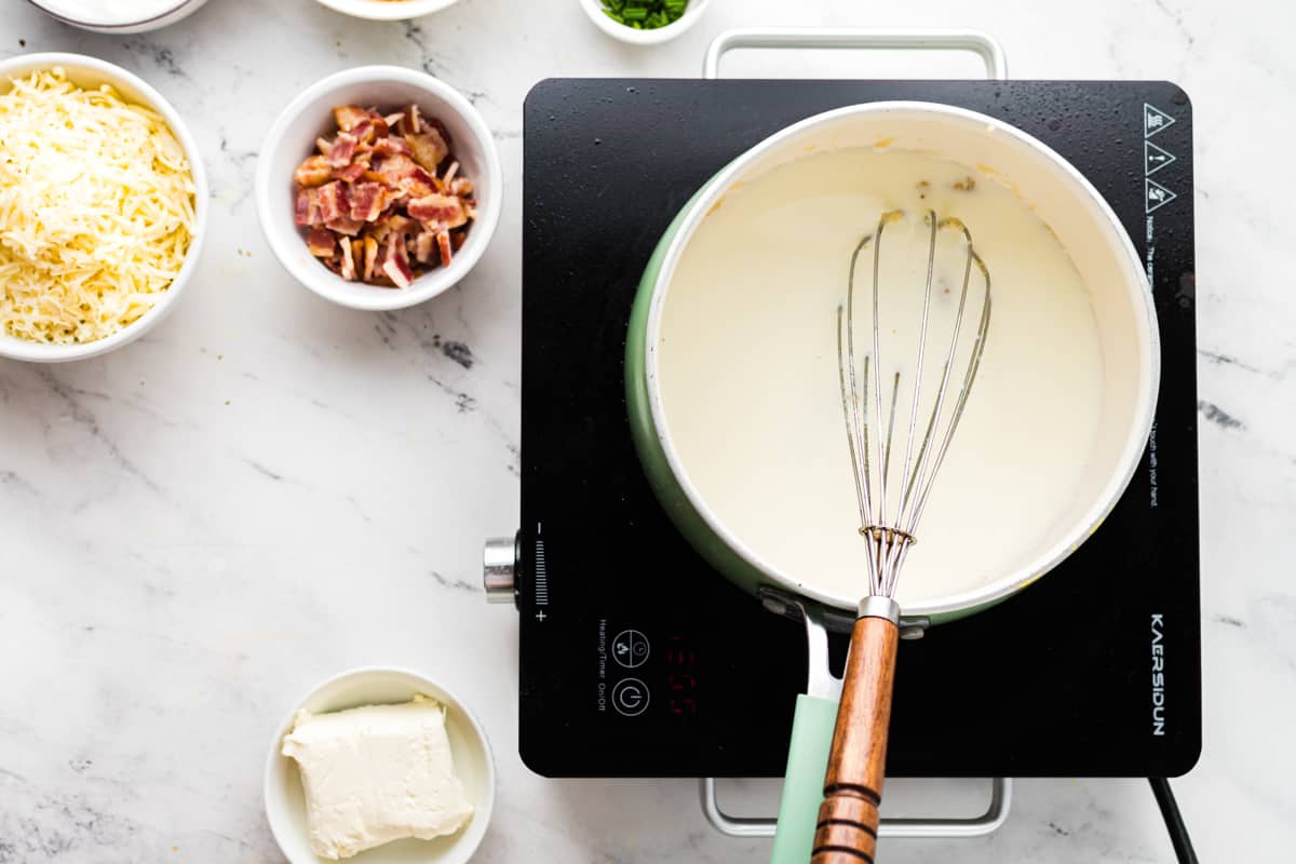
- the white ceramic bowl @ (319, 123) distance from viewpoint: 82.0 cm.
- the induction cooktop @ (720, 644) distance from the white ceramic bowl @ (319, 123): 29.3 cm.
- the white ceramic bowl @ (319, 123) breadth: 10.7 cm.
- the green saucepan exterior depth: 72.2 cm.
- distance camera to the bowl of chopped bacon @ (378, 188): 80.9 cm.
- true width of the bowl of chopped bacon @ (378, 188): 10.8 cm.
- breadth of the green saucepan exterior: 20.3 cm.
